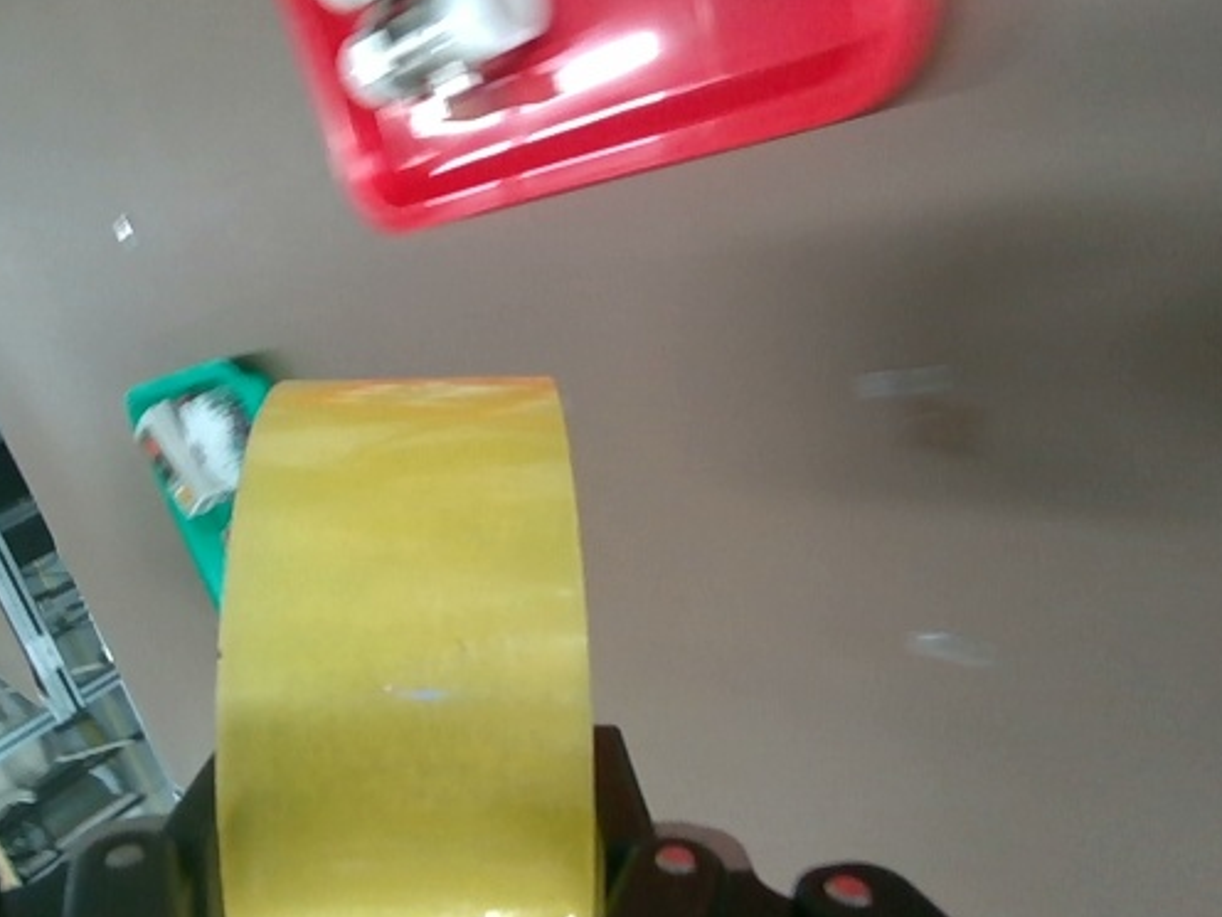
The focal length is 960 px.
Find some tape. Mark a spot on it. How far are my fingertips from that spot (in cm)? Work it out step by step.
Where the fingertips would meet: pixel (433, 775), depth ≈ 16.4 cm
Tape: pixel (405, 738), depth ≈ 11.4 cm
Ahead = object depth - fingertip depth = 11.4 - 16.4 = -5.0 cm
Right of the fingertips ≈ 0.0 cm
Down from the fingertips ≈ -2.2 cm
Distance = √(ahead² + right² + down²) = √((-5.0)² + 0.0² + (-2.2)²) = 5.5 cm
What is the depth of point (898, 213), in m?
0.371
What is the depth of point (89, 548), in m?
1.345
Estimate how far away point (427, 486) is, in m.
0.128
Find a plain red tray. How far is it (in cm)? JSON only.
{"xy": [673, 65], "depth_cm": 40.2}
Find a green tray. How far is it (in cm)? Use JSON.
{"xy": [203, 533], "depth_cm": 93.1}
